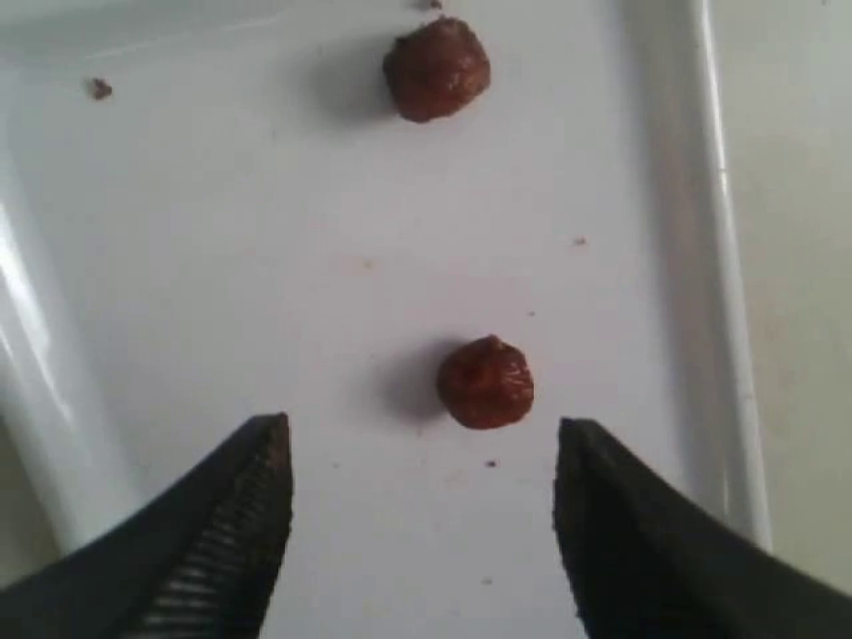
[INFO] the white tray at column 234, row 240 lateral side: left
[INFO] TCP vertical move in camera frame for the white tray at column 234, row 240: up
[INFO] the white tray at column 234, row 240 observed depth: 0.168 m
